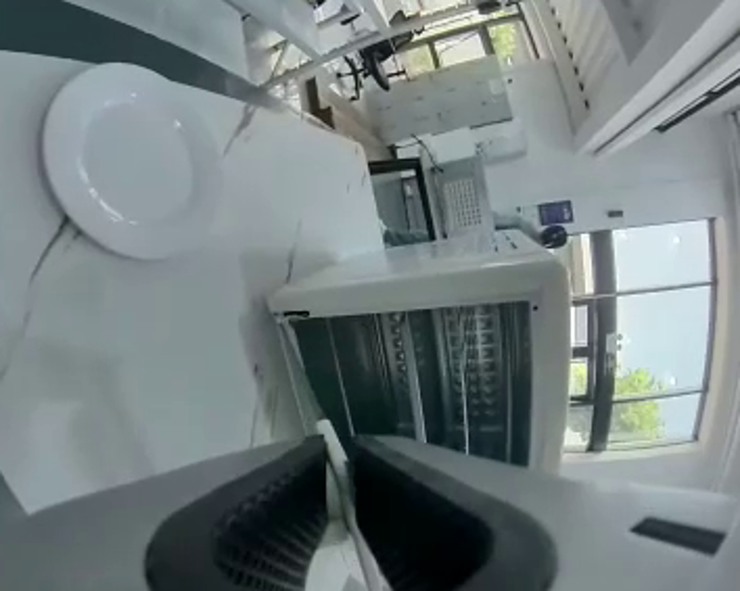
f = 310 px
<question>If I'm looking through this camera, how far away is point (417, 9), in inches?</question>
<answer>~154.3 in.</answer>
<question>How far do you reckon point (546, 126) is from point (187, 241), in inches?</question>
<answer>~195.3 in.</answer>
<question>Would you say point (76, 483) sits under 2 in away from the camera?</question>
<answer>No.</answer>
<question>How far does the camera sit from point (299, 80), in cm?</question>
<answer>~238.3 cm.</answer>
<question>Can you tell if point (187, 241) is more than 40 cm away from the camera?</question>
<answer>No.</answer>
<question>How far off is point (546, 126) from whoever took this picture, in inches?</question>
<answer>~149.0 in.</answer>
